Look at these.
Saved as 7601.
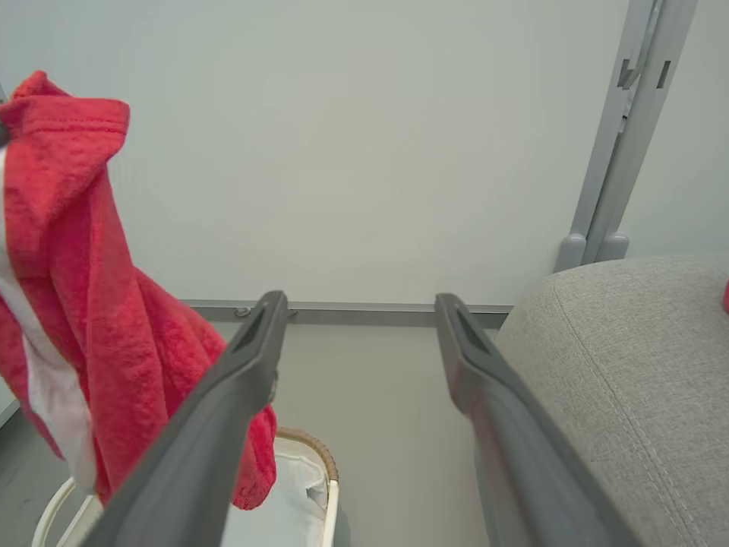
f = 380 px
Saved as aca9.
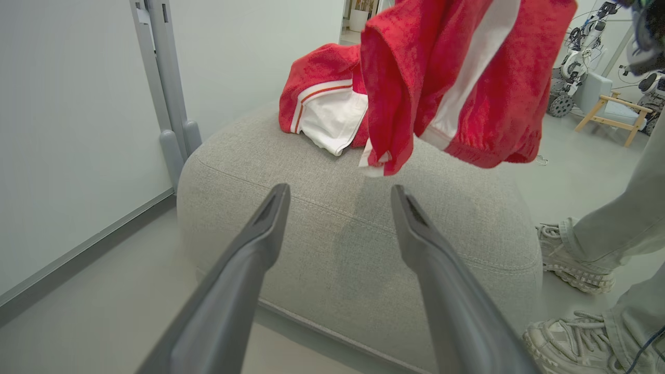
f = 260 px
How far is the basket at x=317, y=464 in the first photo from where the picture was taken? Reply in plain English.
The depth of the basket at x=317, y=464 in the first photo is 42.8 cm.
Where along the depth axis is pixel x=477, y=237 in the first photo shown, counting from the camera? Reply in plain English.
The range from the camera to pixel x=477, y=237 in the first photo shown is 65.7 cm.
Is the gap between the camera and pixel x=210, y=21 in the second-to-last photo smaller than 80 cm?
Yes.
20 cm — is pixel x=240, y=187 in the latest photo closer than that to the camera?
No.
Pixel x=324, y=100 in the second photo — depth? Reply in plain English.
The depth of pixel x=324, y=100 in the second photo is 35.8 cm.
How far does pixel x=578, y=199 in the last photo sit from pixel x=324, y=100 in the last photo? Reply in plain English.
Straight-line distance, pixel x=324, y=100 in the last photo to pixel x=578, y=199 in the last photo: 155.3 cm.
